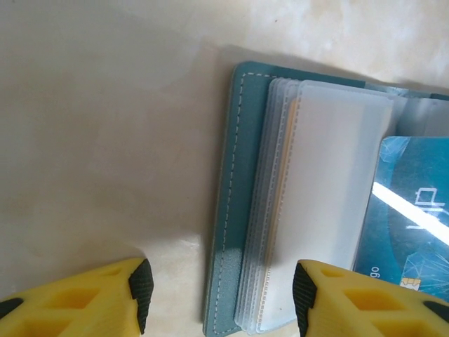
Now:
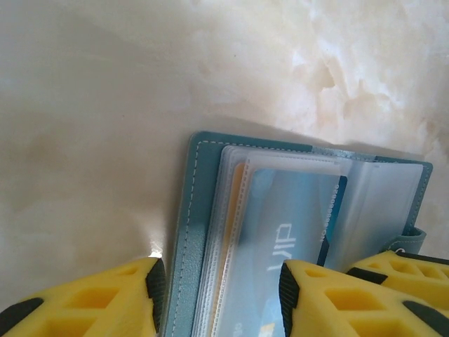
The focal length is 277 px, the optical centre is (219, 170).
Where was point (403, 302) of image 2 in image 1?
on the gripper
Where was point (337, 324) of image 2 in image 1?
on the gripper
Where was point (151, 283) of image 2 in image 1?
on the gripper
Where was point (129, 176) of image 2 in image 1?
[46, 94]
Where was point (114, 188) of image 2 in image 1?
[27, 112]
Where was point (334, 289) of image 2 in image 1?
on the gripper
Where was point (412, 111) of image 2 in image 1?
out of view
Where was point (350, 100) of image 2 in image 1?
out of view
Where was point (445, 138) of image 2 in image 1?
out of view
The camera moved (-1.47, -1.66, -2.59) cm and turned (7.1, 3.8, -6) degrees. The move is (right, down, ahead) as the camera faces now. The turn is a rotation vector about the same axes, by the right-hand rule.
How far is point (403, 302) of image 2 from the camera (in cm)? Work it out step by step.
Same point in image 1: it moves with the camera, so can't triangulate
Estimated depth ≈ 6.2 cm
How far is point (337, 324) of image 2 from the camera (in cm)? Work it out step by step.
Same point in image 1: it moves with the camera, so can't triangulate
Estimated depth ≈ 5.5 cm
